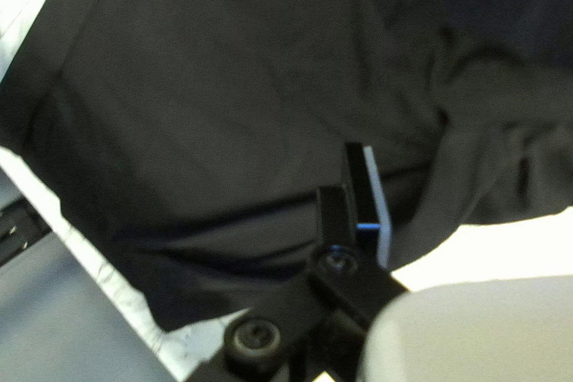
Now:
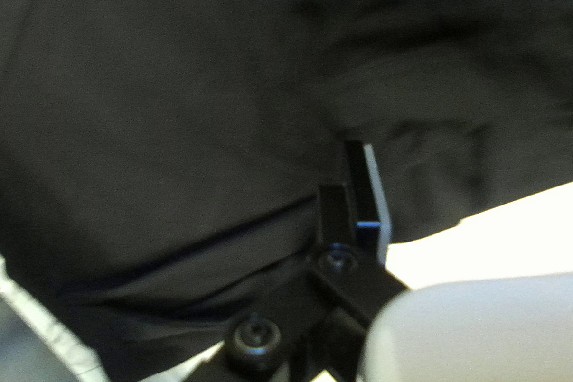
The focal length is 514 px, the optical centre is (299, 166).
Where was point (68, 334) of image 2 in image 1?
[117, 275]
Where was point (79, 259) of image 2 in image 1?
[139, 208]
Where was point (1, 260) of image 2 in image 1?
[57, 199]
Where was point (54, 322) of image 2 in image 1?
[104, 263]
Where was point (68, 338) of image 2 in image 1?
[117, 279]
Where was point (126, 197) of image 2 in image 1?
[197, 153]
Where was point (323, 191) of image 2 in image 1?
on the gripper
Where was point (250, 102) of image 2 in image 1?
[347, 72]
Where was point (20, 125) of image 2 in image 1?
[95, 71]
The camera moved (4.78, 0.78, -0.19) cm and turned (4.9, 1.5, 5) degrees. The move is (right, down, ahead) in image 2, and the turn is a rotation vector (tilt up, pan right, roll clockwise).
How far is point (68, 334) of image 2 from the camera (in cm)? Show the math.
In image 1: (117, 275)
Lens distortion: small
With the camera's turn undone = (117, 275) rotated by (-4.9, -1.5, -5) degrees = (110, 340)
Disparity in x = 110 - 68 = 42 px
Pixels from centre = 110 - 299 = -189 px
Depth = (focal length · move right - pixels from centre · move ahead) / disparity = (514 · 4.78 - (-189) · (-0.19)) / 42 = (2456.92 - 35.91) / 42 = 2421.01 / 42 = 57.6 cm
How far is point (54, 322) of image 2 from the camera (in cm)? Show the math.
In image 1: (104, 263)
Lens distortion: small
With the camera's turn undone = (104, 263) rotated by (-4.9, -1.5, -5) degrees = (96, 329)
Disparity in x = 96 - 54 = 42 px
Pixels from centre = 96 - 299 = -203 px
Depth = (focal length · move right - pixels from centre · move ahead) / disparity = (514 · 4.78 - (-203) · (-0.19)) / 42 = (2456.92 - 38.57) / 42 = 2418.35 / 42 = 57.6 cm
